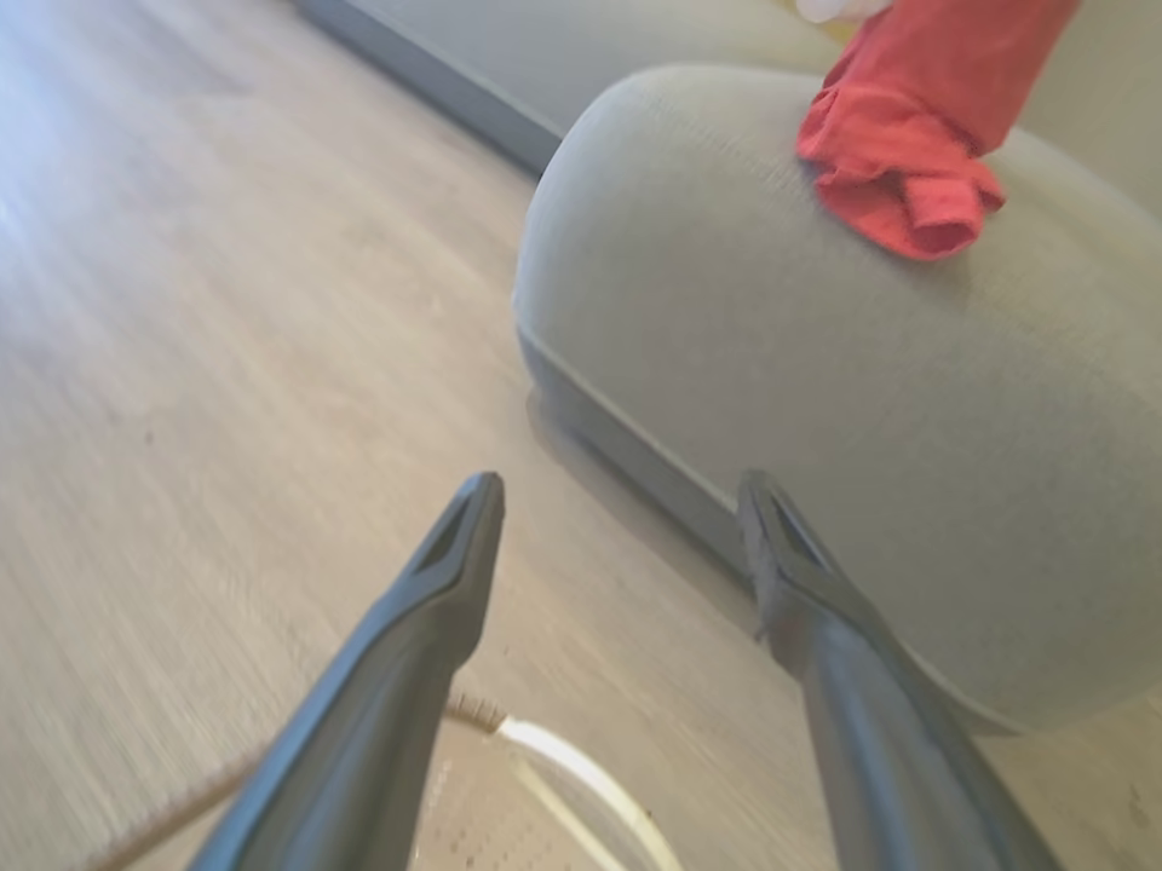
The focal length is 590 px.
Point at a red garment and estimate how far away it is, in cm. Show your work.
Position in the image: (918, 104)
Edge pixels: (832, 69), (1006, 133)
Size in pixels = √((1006 - 832)² + (133 - 69)²) = 185 px
Actual size ≈ 11.6 cm
Distance from the camera = focal length × actual size / size in pixels = 590 × 11.6 / 185 = 37.0 cm
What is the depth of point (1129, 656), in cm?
35.0
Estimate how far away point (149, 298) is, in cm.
57.5
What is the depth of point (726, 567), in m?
0.582
